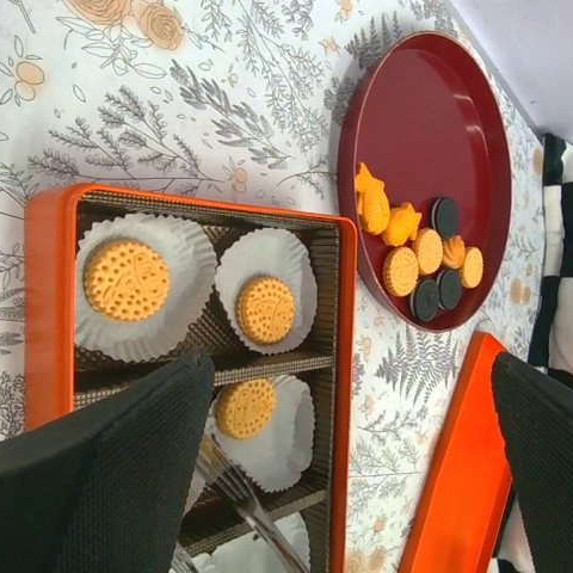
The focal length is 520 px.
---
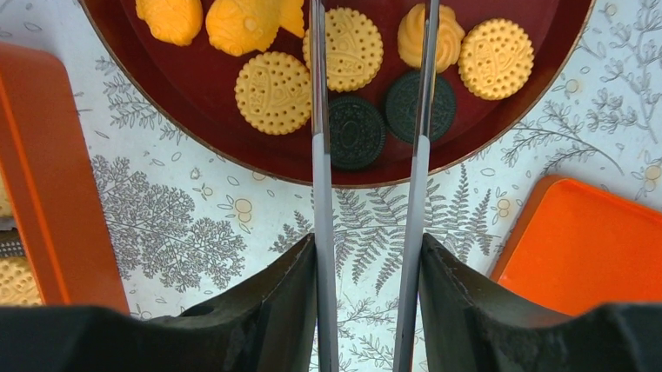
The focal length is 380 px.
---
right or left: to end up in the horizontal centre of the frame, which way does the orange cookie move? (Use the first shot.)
Right
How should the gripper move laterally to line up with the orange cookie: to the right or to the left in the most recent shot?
Right
